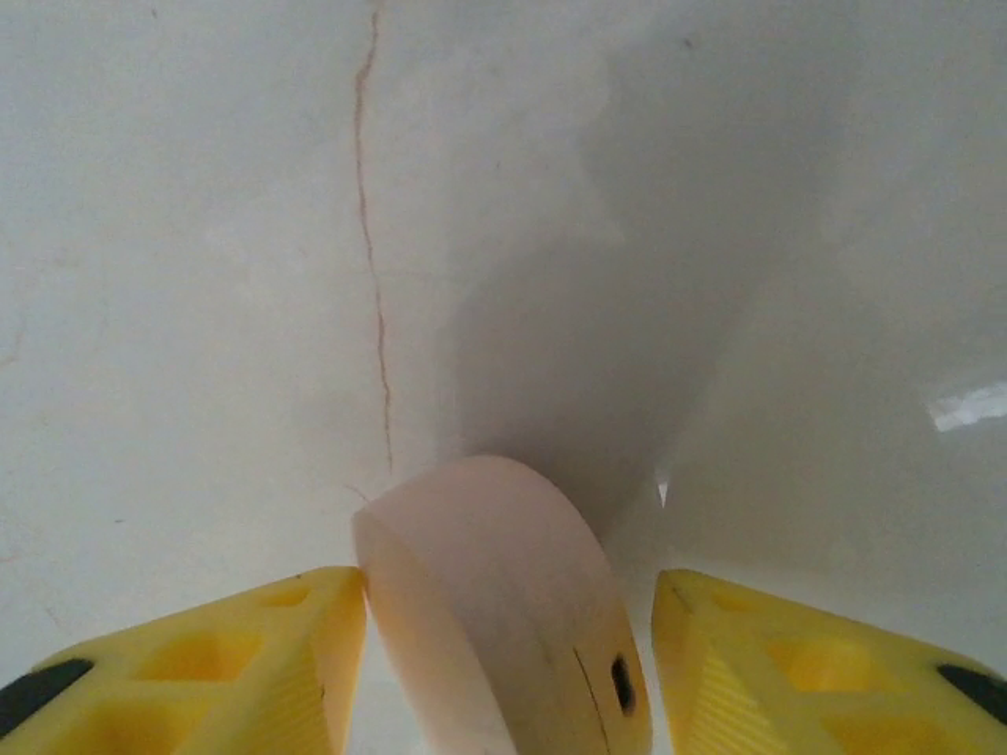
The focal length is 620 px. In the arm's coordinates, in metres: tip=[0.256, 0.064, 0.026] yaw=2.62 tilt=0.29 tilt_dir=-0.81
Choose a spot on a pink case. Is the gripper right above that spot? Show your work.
Pink case: at (504, 615)
Going straight down, the gripper lands at: (509, 598)
Offset right in the image ≈ 0.005 m
Offset up in the image ≈ 0.017 m (as if seen from straight overhead; perspective puts the point's pixel below the landing spot)
Image right, in the arm's axes = (cos(yaw), sin(yaw)) = (cos(2.62), sin(2.62)) = (-0.867, 0.498)
Image up, in the arm's axes = (-sin(yaw), cos(yaw)) = (-0.498, -0.867)
Move = offset right × image right + offset up × image up = 0.005 × (-0.867, 0.498) + 0.017 × (-0.498, -0.867) = (-0.013, -0.012) m
Goal = tip + move = (0.256, 0.064) + (-0.013, -0.012) = (0.243, 0.052) m
Distance to move = √((-0.013)² + (-0.012)²) = 0.018 m
Lined up (within 0.02 m)? 0.018 < 0.02, so yes
